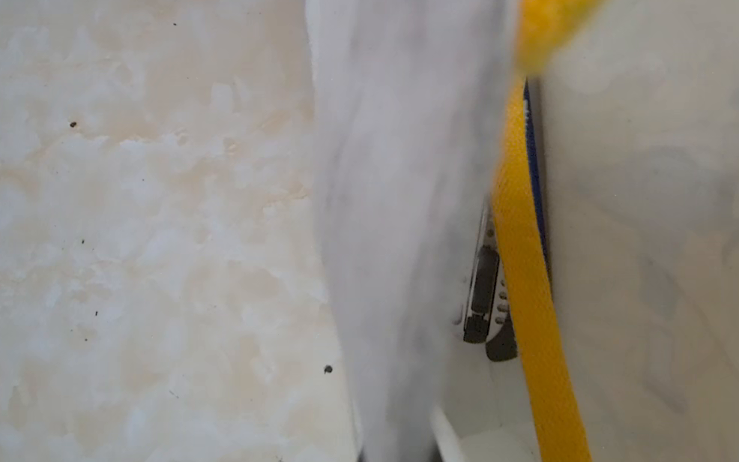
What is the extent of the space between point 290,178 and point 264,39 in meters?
0.074

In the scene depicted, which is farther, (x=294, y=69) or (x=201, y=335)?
(x=201, y=335)

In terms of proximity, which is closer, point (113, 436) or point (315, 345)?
point (315, 345)

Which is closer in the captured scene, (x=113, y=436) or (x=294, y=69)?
(x=294, y=69)

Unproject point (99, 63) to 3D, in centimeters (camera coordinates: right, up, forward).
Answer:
(-15.3, 9.1, 29.0)

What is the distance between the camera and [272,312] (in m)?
0.288

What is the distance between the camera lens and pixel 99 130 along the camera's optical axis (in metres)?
0.294

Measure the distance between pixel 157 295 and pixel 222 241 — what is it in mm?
47

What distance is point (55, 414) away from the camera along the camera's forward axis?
31.2cm

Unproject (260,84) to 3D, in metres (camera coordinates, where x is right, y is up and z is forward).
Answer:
(-0.060, 0.077, 0.277)

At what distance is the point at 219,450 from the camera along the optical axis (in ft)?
0.983

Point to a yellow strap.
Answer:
(539,349)

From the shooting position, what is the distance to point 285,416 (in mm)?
292

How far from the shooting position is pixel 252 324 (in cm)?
29.0

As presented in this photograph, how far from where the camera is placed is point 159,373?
301 mm

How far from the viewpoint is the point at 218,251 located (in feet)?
0.950

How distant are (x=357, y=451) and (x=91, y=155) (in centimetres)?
21.4

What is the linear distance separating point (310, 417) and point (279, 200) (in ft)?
0.365
